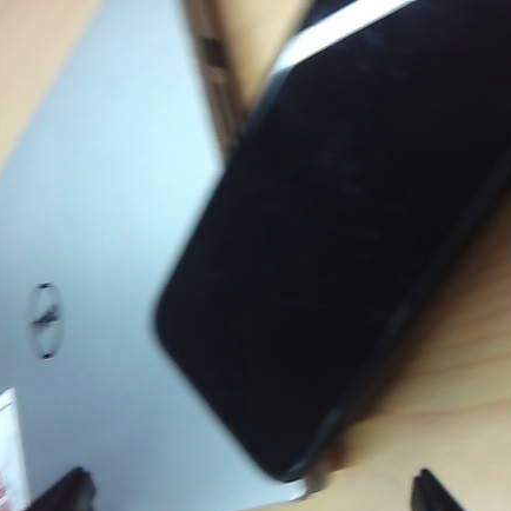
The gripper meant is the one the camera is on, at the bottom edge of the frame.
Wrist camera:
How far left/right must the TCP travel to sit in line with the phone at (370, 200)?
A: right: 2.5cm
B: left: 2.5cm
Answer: A
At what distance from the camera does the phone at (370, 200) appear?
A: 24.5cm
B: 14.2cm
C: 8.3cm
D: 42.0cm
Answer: B
